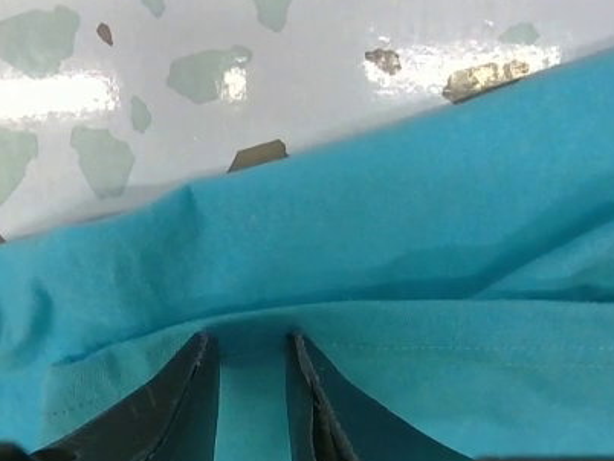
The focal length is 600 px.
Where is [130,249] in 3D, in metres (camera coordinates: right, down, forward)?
(-0.044, 0.005, 0.148)

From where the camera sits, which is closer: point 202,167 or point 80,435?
point 80,435

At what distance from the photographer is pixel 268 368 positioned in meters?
0.16

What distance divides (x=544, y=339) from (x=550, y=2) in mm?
80

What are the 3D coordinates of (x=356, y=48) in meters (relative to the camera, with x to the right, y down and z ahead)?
(0.011, -0.042, 0.145)

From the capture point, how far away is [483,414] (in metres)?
0.16

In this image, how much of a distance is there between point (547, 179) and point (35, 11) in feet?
0.42

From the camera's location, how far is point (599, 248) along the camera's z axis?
5.93 inches

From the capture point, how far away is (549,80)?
145 mm

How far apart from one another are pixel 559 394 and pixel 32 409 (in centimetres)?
14.4

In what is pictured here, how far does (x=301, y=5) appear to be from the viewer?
143 millimetres

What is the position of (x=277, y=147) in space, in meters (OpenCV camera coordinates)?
(-0.008, -0.020, 0.150)

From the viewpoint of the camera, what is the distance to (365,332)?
0.15m

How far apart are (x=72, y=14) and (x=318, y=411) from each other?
0.361 ft

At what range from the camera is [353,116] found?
0.15 meters

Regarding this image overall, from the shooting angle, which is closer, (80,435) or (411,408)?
(80,435)

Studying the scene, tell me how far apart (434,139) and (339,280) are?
0.135ft

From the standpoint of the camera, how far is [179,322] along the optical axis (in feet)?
0.51

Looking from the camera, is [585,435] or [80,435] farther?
[585,435]

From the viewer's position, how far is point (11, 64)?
14.4cm

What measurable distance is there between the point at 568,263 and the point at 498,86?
0.151ft
